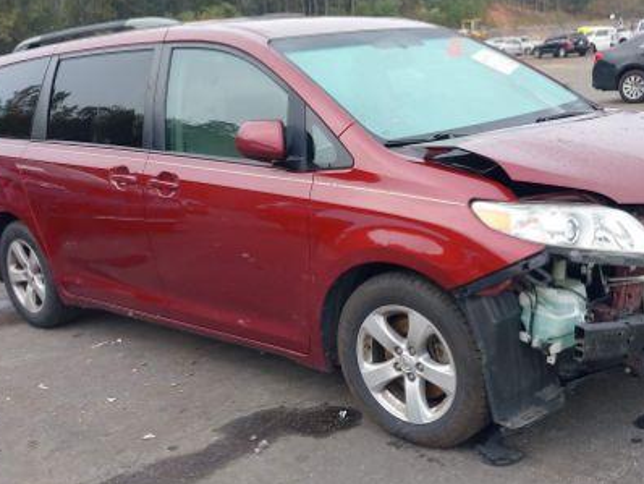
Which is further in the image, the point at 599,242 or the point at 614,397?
the point at 614,397

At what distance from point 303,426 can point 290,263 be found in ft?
2.54

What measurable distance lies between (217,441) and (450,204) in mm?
1580

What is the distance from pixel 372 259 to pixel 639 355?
114 cm

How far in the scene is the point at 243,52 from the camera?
15.4 feet

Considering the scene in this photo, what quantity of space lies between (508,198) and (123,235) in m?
2.44

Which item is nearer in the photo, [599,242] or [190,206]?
[599,242]

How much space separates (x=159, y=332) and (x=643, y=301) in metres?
3.28

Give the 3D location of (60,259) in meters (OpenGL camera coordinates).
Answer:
(-1.63, -0.11, -5.97)

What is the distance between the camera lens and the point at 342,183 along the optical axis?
4149 millimetres

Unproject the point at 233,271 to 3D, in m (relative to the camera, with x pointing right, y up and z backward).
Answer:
(-0.44, -0.14, -4.70)

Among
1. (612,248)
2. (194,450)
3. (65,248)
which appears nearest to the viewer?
(612,248)

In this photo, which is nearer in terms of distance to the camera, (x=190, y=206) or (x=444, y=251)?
(x=444, y=251)

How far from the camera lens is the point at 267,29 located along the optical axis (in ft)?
16.1

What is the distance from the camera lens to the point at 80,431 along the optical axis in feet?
15.3

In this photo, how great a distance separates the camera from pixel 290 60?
14.8 ft

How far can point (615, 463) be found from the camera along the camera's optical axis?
3783 millimetres

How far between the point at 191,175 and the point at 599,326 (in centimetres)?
220

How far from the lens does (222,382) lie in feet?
16.8

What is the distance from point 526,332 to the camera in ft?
12.2

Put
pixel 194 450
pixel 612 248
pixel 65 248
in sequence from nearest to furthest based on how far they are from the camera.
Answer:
pixel 612 248, pixel 194 450, pixel 65 248

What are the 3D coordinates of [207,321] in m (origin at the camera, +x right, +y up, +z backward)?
(-0.60, -0.42, -4.98)

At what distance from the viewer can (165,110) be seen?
510 centimetres
